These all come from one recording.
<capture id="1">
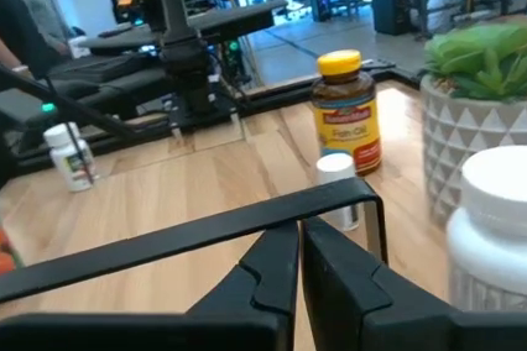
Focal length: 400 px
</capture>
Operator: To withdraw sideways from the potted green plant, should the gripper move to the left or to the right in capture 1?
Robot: Left
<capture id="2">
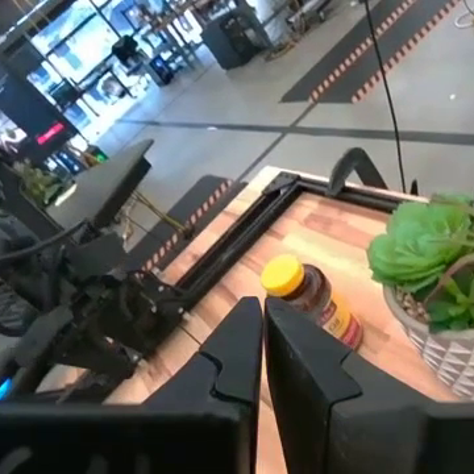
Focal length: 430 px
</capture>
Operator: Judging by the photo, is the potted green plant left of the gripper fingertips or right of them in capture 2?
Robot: Right
